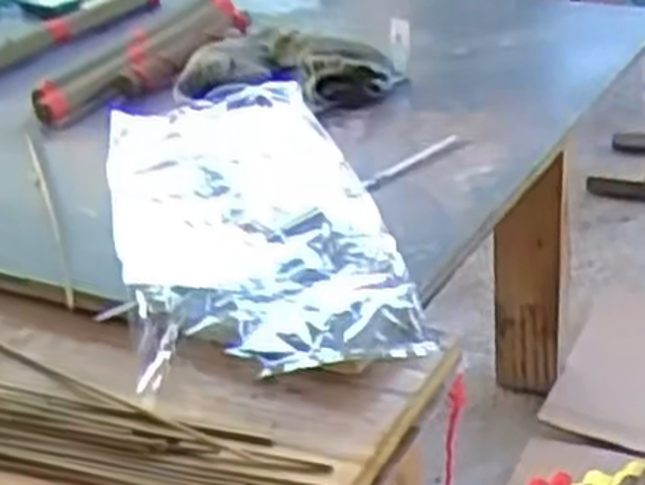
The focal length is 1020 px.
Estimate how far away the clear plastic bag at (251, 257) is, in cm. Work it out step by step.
Edges: (137, 389), (437, 342)
True span ≈ 21.9 cm
Apparent span = √((437 − 137)² + (389 − 342)²) = 304 px
Distance = focal length × true span / apparent span = 1020 × 21.9 / 304 = 73.5 cm
